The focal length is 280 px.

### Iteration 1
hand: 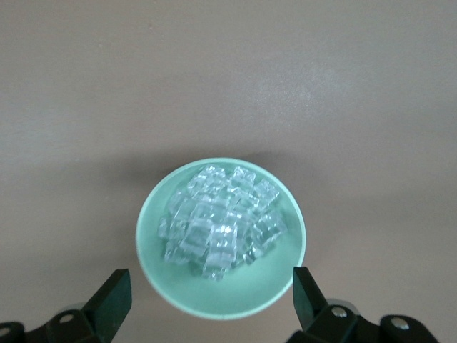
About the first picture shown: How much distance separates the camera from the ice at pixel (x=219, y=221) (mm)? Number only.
258


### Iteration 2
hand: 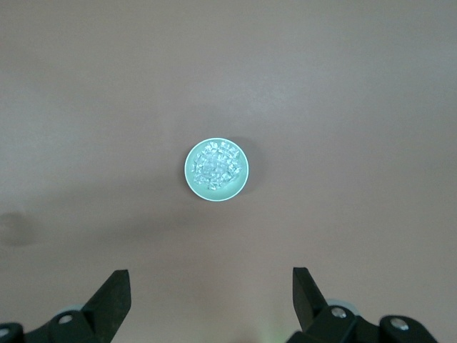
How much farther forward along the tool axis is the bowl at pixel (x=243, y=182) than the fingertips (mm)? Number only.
435

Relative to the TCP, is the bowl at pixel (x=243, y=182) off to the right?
Yes.

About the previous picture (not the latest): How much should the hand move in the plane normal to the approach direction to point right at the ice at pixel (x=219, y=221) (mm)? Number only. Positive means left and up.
[-1, 3]

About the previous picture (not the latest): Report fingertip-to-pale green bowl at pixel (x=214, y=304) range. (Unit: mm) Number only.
100

